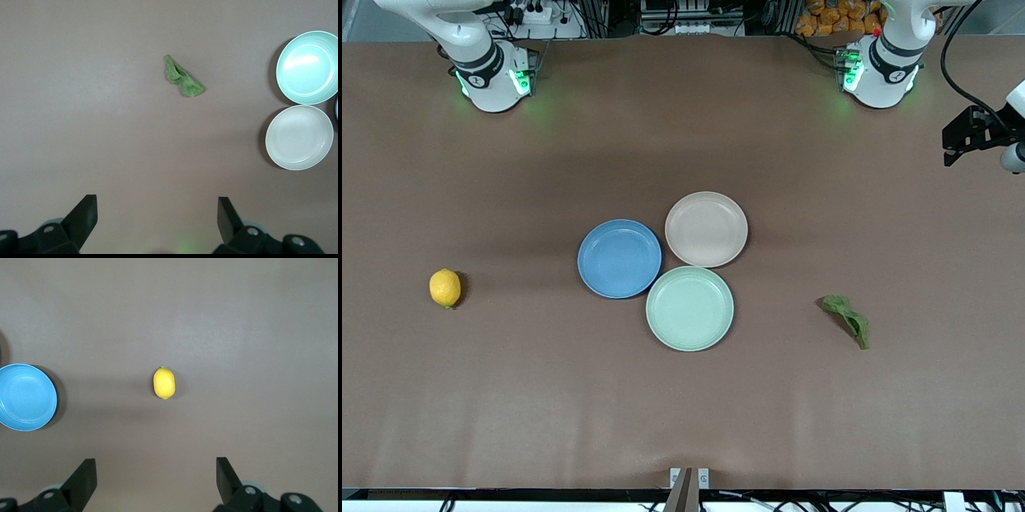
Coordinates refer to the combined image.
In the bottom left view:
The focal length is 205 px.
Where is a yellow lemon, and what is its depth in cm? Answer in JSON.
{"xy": [164, 382], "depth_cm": 55.1}
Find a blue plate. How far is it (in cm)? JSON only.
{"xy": [26, 398], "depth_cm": 60.5}
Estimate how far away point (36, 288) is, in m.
0.571
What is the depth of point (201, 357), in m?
0.601
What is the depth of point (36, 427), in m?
0.603
